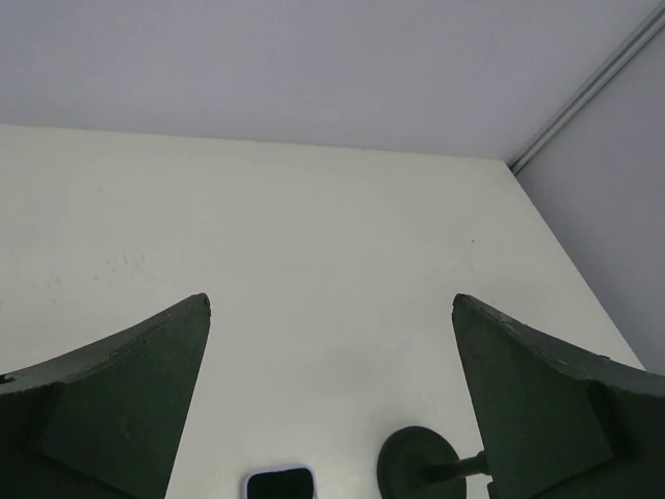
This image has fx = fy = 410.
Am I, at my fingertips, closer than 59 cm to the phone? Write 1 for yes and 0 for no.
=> 1
